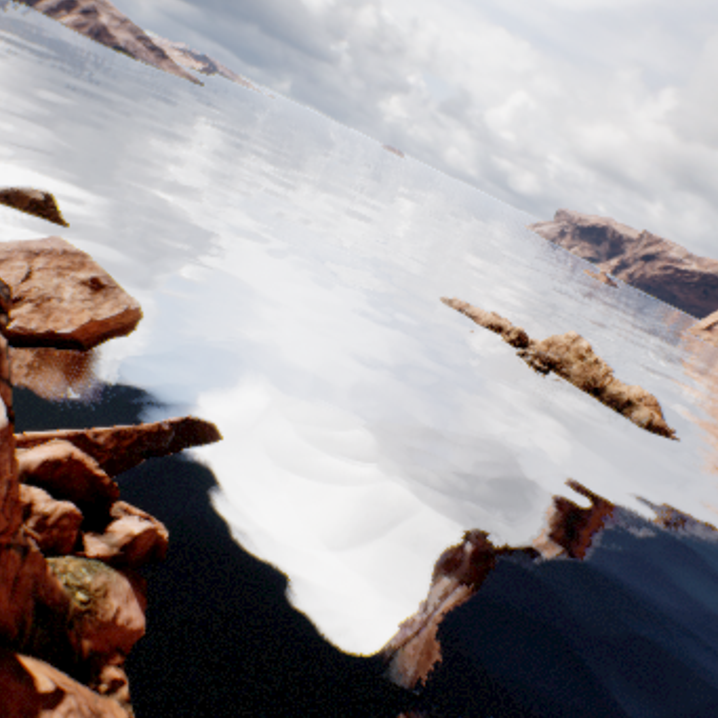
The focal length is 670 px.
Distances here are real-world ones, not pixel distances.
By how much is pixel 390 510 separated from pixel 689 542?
1367 centimetres

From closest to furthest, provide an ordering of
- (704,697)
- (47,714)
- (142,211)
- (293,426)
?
(47,714)
(704,697)
(293,426)
(142,211)

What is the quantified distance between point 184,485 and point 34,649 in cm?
652

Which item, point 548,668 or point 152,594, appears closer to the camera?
point 152,594

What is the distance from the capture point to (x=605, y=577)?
19.4 metres

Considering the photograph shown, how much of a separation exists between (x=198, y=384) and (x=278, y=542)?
669 centimetres

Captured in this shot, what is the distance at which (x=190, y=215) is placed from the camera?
125 ft

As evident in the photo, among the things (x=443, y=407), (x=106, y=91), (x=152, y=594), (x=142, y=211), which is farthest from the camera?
(x=106, y=91)

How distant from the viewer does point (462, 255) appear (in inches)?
2984

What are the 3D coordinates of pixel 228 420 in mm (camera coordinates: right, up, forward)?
(-3481, -1613, 18785)

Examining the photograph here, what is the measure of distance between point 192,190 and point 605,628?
37166 mm

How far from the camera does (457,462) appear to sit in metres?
22.6

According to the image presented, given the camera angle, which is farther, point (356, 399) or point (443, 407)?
point (443, 407)

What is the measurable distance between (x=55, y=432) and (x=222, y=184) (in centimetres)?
3999

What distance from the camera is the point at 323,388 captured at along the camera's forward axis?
23.4 m

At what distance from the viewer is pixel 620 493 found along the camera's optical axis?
2637 cm

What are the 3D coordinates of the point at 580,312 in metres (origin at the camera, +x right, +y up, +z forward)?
(25.38, 5.40, 74.92)

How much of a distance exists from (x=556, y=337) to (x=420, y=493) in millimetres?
25289

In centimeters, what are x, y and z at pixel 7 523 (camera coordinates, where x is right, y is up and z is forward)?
(-352, -164, 720)

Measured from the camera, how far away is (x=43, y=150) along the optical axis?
123ft

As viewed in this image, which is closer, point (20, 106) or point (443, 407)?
point (443, 407)

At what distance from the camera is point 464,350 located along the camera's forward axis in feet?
120

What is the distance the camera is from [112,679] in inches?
404
